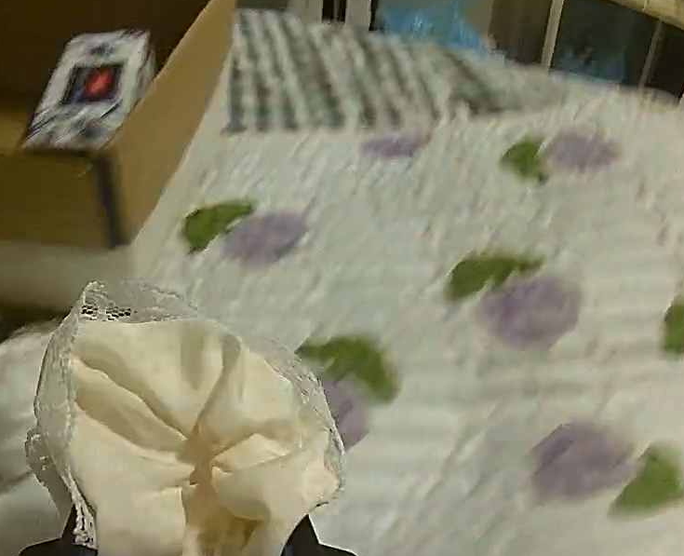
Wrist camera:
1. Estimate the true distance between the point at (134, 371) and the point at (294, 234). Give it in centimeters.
21.2 centimeters.
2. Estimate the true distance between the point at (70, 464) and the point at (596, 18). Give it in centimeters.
240.4 centimeters.
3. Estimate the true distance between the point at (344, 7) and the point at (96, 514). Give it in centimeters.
179.6 centimeters.
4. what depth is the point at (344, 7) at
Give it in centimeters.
165.1 centimeters.
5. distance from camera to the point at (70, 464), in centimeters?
8.5 centimeters.
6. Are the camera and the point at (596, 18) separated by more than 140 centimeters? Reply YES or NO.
YES.
